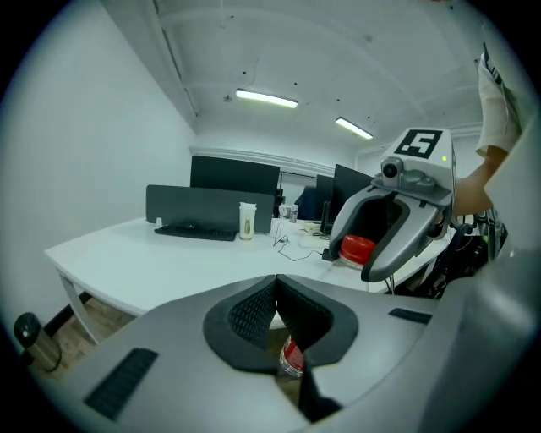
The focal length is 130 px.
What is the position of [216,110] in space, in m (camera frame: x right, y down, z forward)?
(-1.612, -2.950, 2.901)

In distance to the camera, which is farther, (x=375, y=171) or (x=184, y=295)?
(x=375, y=171)

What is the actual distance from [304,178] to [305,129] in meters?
1.581

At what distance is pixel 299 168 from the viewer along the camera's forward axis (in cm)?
371.6

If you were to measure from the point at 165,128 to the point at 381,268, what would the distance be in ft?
9.506

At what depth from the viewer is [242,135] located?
316.7 centimetres

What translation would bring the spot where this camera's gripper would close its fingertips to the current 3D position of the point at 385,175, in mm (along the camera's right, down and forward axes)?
(128, -99, 12)

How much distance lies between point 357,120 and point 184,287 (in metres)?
4.537

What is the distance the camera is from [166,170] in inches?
73.71

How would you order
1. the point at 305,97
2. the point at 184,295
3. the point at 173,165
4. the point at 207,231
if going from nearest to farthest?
the point at 184,295
the point at 207,231
the point at 173,165
the point at 305,97

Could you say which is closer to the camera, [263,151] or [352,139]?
[263,151]

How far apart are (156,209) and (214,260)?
0.573 metres

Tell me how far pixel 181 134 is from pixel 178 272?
3187 mm

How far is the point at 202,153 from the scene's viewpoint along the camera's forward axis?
291.6 centimetres

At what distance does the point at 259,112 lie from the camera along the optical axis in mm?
3106

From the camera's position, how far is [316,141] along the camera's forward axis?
140.50 inches

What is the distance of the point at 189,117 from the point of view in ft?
7.751

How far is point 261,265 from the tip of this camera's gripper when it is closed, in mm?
361

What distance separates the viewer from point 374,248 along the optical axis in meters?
0.086

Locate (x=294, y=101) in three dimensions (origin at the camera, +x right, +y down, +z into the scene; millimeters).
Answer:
(415, -2196, 2009)

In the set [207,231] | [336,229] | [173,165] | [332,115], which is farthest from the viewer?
[332,115]

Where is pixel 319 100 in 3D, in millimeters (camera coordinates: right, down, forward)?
(1106, -2688, 2348)

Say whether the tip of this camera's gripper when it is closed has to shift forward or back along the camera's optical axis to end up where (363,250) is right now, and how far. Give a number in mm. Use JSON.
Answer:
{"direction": "back", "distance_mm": 19}

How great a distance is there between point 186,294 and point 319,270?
1.404 feet

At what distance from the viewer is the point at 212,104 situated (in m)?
2.651

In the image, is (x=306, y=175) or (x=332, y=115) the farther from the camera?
(x=306, y=175)

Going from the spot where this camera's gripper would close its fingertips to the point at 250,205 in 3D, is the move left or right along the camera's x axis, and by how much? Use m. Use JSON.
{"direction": "left", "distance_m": 0.126}
